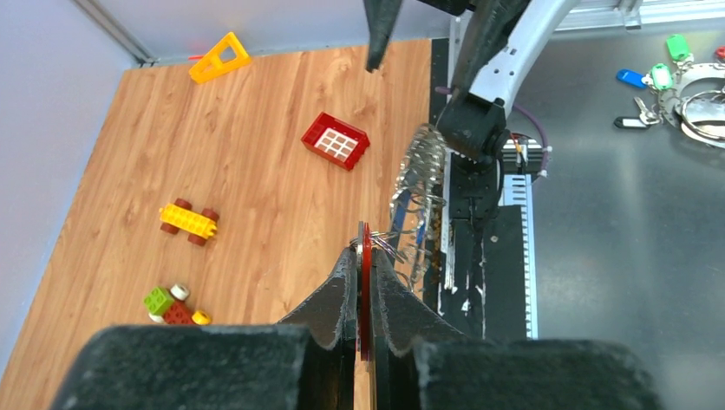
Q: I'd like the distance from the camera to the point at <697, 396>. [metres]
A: 0.416 m
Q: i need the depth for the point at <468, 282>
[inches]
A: 20.6 in
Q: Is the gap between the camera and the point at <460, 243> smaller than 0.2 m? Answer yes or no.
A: No
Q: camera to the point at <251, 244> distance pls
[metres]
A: 0.623 m
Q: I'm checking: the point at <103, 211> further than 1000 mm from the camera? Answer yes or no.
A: No
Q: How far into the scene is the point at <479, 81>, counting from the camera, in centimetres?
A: 45.8 cm
